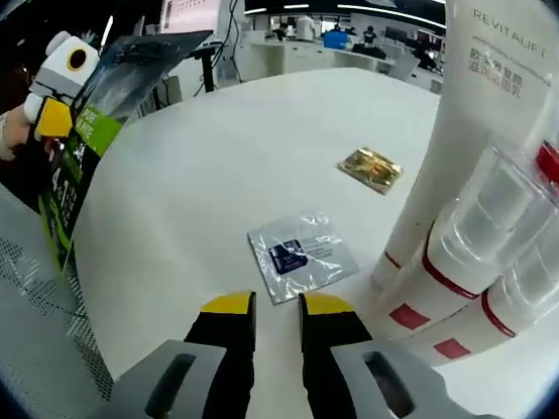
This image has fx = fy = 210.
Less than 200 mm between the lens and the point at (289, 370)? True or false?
True.
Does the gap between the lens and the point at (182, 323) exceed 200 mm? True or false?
False.
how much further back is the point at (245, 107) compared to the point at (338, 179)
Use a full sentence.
The distance from the camera to the point at (245, 107) exceeds that to the point at (338, 179) by 149 mm.
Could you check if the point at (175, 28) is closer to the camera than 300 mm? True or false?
False.
